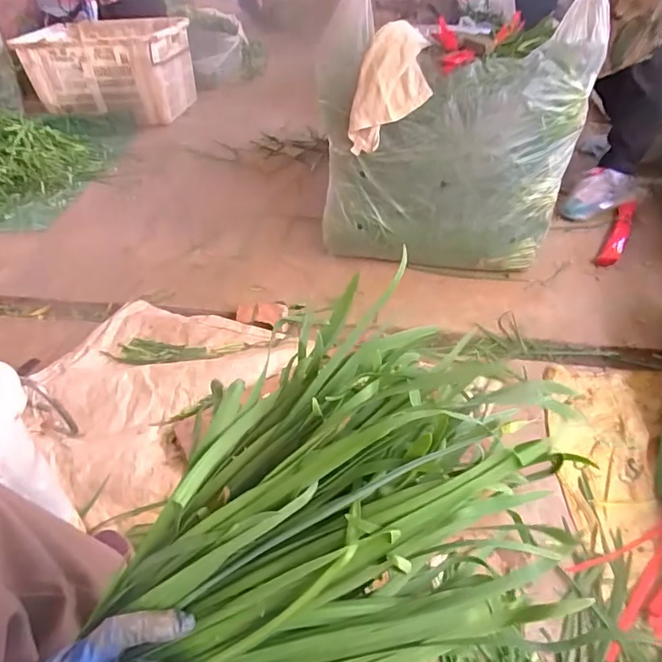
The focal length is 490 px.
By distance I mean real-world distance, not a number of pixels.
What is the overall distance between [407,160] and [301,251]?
0.402 meters

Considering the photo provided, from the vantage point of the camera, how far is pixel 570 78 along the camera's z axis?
1085 mm

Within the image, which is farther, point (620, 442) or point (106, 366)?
point (106, 366)

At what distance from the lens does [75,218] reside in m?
1.690

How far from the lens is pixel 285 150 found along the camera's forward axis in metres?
2.110

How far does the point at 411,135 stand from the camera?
45.76 inches

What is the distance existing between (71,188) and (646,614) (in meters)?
2.160

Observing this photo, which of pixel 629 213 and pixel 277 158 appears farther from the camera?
pixel 277 158

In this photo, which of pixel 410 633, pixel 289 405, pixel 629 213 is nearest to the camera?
pixel 410 633

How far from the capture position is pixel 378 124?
45.51 inches

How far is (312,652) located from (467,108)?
1132mm

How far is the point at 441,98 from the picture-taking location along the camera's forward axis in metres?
1.114

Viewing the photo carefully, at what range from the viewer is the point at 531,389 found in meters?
0.282

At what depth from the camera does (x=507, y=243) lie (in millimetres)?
1253

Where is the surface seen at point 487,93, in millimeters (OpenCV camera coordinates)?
(353, -534, 1093)

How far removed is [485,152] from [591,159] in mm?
1063

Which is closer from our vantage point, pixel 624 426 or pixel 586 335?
pixel 624 426

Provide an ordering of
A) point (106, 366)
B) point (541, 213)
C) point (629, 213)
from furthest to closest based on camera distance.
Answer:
point (629, 213), point (541, 213), point (106, 366)

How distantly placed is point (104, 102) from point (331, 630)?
2.750 metres

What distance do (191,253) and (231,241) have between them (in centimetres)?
12.5

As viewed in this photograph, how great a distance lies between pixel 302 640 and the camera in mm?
268

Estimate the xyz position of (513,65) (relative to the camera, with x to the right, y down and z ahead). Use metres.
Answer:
(0.412, -0.600, 1.096)

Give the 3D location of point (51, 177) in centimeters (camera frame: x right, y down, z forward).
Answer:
(-111.7, -61.2, 195.5)
